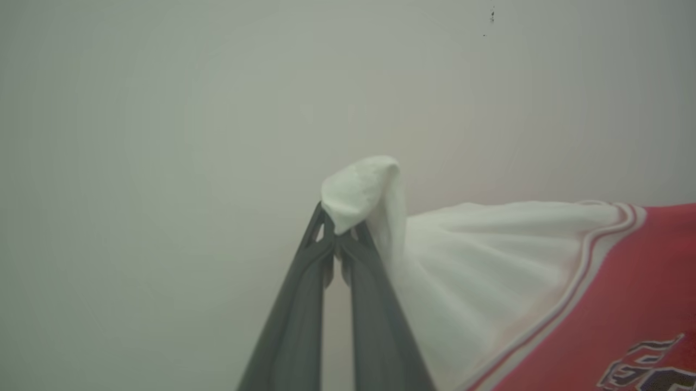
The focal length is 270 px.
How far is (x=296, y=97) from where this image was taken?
34.4 cm

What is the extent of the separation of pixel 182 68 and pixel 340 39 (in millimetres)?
196

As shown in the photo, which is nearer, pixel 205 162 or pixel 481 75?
pixel 205 162

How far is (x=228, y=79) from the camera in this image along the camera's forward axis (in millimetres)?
326

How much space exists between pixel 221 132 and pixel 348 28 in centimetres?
20.9

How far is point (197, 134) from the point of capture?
1.072ft

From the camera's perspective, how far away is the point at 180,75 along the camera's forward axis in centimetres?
31.4

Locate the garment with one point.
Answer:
(489, 271)

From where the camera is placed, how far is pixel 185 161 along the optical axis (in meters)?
0.328

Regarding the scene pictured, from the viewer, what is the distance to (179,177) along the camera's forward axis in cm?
32.8

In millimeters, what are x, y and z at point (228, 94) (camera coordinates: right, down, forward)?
(-145, -113, 329)

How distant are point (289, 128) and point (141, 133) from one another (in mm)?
174

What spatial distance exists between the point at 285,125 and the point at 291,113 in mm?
17

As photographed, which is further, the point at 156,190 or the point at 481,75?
the point at 481,75

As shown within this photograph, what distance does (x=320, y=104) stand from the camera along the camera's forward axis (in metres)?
0.354

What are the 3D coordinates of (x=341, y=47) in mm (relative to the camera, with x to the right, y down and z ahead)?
(-7, -180, 345)

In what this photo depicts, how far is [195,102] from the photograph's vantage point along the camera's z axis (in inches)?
12.67
